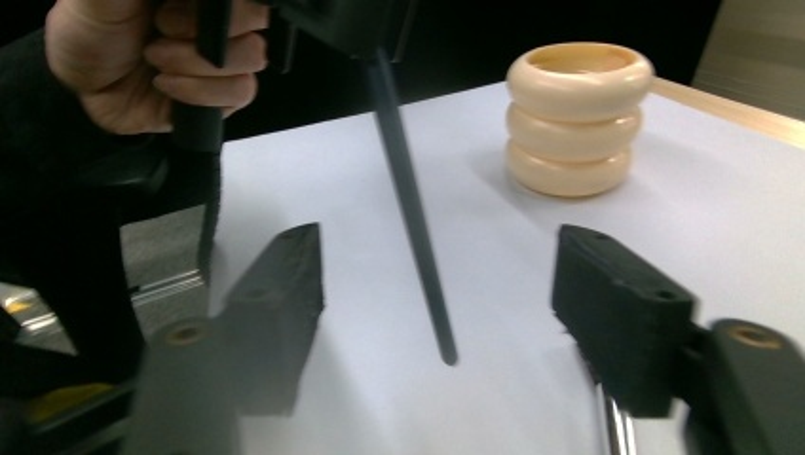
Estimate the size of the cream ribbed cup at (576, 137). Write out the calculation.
Physical size: about 12.9 cm
Endpoints: (574, 196), (581, 43)
Size in pixels = sqrt((581 - 574)^2 + (196 - 43)^2) = 153 px
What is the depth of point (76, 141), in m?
0.240
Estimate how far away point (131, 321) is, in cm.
44.3
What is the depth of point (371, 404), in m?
0.212
